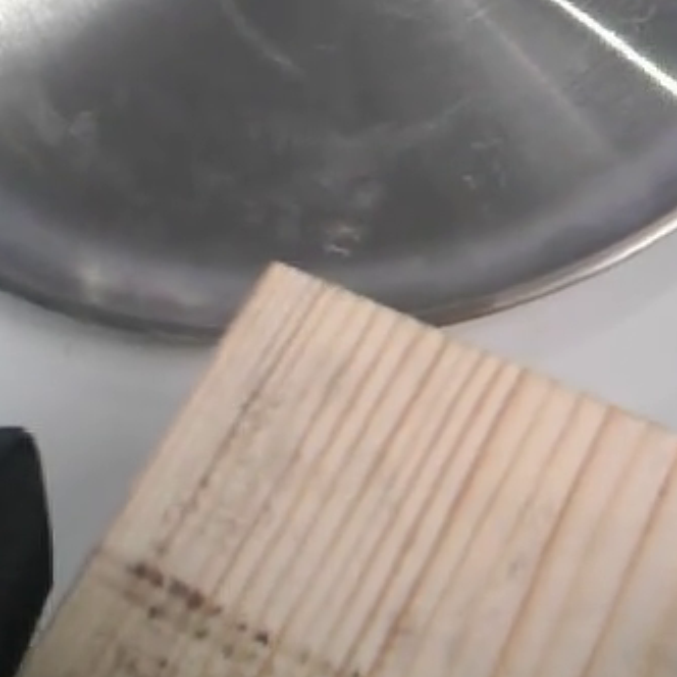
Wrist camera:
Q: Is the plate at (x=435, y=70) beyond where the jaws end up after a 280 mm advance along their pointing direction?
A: nope
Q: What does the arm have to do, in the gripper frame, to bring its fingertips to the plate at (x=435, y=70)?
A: left 2 mm, then up 39 mm, then forward 129 mm
